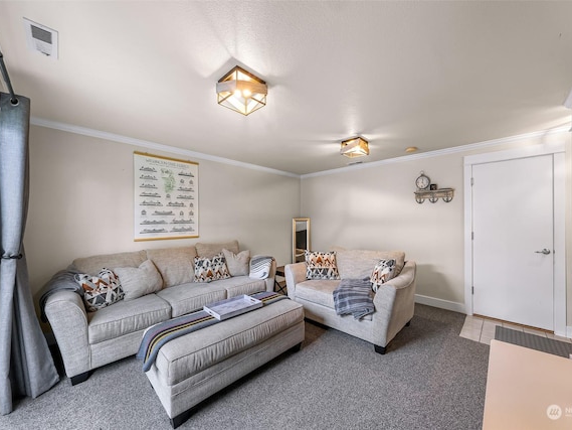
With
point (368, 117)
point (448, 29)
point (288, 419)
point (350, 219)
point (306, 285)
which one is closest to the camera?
point (448, 29)

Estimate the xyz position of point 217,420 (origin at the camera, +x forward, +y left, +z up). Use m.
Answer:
(1.62, 0.45, -1.36)

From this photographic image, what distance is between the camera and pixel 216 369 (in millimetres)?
1765

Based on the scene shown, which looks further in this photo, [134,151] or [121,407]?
[134,151]

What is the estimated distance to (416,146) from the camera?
3.20m

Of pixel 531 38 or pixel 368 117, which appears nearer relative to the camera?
pixel 531 38

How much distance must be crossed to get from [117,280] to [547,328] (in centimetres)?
483

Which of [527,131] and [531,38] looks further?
[527,131]

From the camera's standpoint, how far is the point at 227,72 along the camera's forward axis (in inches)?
65.6

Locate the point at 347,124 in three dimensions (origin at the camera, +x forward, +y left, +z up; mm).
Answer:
(2531, -663, 968)

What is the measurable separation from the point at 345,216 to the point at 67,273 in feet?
12.9

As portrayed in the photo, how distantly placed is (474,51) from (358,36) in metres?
0.74

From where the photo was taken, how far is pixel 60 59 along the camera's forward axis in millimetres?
1620

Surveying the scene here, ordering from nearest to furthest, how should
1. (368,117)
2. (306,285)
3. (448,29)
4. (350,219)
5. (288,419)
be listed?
(448,29) → (288,419) → (368,117) → (306,285) → (350,219)

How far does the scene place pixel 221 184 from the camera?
13.3 ft

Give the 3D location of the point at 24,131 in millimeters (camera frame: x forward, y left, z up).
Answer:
(1881, 1910, 613)

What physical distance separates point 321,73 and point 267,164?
281cm

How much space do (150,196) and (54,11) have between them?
7.44 feet

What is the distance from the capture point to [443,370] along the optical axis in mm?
2019

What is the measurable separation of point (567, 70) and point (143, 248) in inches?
172

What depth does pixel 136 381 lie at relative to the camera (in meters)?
2.04

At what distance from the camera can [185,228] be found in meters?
3.61

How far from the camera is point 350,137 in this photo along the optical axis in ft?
9.60
